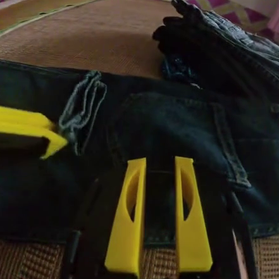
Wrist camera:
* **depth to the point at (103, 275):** 5.4 centimeters
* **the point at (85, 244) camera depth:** 6.4 centimeters
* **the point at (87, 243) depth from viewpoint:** 6.5 centimeters
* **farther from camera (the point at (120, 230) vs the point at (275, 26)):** the point at (275, 26)
